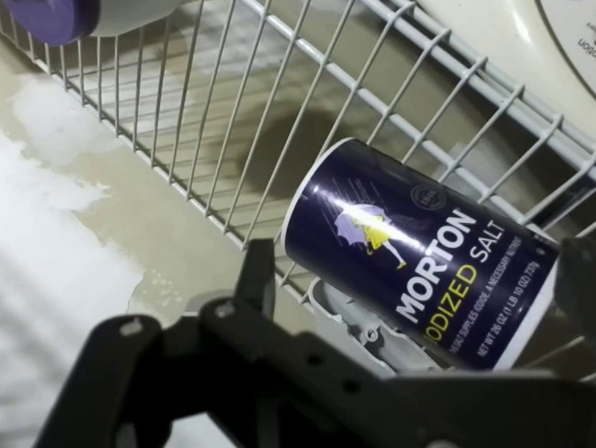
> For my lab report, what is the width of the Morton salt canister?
The breadth of the Morton salt canister is about 7.6 cm.
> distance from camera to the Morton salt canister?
The camera is separated from the Morton salt canister by 25.5 cm.
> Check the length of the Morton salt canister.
The true length of the Morton salt canister, not its pixel size, is 13.4 cm.
